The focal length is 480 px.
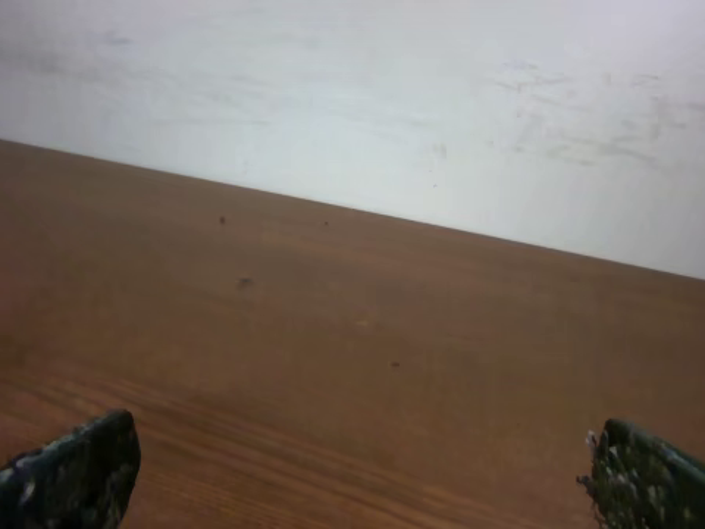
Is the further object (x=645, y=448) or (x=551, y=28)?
(x=551, y=28)

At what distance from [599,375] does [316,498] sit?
25.7cm

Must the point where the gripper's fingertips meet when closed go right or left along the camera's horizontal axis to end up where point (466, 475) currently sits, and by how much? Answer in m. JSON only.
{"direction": "right", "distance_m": 0.068}

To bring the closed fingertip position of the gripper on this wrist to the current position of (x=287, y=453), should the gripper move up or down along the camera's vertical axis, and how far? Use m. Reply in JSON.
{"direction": "down", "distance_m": 0.083}

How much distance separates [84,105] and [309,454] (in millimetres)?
654

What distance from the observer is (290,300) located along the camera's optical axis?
0.447 m

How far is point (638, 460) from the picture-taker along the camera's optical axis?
79mm

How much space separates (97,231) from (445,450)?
437mm

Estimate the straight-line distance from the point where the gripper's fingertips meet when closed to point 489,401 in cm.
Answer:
28.2

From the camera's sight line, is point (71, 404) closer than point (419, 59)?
Yes

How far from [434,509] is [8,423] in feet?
0.876

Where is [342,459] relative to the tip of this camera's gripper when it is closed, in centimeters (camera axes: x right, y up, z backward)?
(-0.9, -8.7, -20.4)

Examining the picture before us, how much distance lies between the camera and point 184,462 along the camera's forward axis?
0.947ft

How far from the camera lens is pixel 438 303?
1.516 feet

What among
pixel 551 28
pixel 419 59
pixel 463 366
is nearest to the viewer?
pixel 463 366

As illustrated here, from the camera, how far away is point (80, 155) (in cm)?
75.2

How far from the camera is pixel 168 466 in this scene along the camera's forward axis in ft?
0.938

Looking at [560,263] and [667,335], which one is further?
[560,263]

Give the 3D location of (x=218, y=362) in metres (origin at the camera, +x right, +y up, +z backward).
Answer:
(-0.102, -0.075, -0.368)

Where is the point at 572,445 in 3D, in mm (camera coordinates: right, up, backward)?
(151, -125, -320)

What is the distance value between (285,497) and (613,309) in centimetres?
38.1

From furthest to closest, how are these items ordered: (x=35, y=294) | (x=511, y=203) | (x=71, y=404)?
1. (x=511, y=203)
2. (x=35, y=294)
3. (x=71, y=404)

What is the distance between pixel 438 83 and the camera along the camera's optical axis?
550mm

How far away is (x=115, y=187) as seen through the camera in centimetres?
64.6

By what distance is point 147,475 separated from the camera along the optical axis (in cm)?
27.9

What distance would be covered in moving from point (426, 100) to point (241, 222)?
0.871 ft

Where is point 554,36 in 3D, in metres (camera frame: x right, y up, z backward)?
(0.215, 0.243, -0.494)
